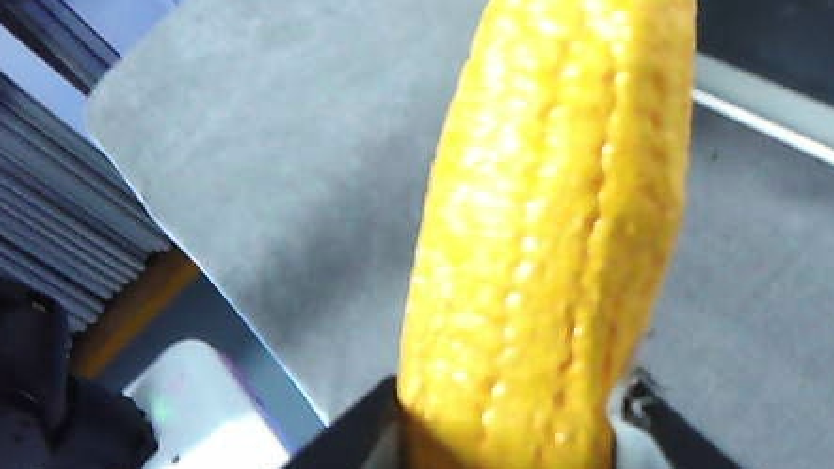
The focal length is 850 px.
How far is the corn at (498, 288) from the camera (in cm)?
11.8
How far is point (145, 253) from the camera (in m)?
1.806
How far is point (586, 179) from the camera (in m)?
0.109
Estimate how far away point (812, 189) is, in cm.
44.4
